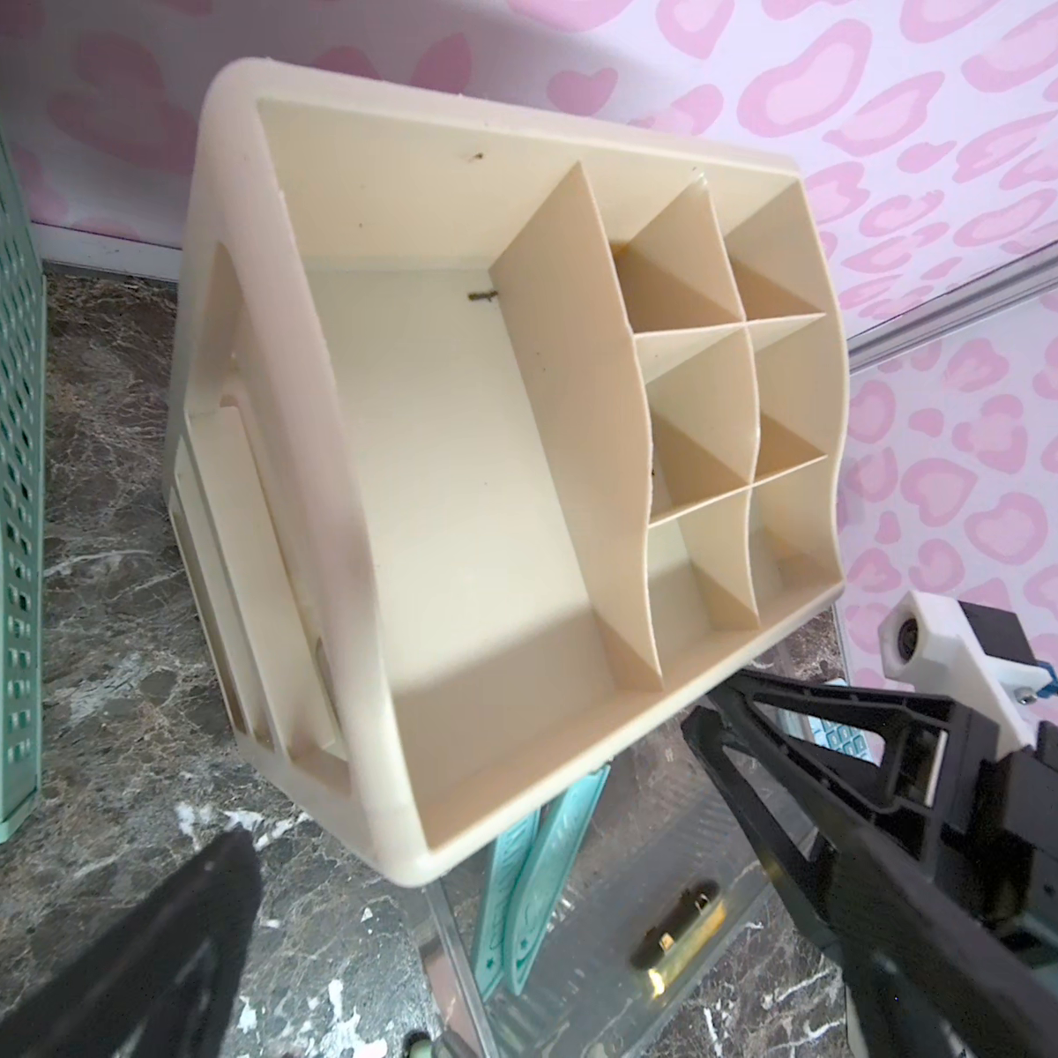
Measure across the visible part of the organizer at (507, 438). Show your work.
Real size ≈ 16.8 cm
Edges: (474, 850), (540, 112)
Apparent size = √((540 − 474)² + (850 − 112)²) = 741 px
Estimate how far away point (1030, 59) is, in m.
0.352
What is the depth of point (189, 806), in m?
0.319
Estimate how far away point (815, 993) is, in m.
0.563
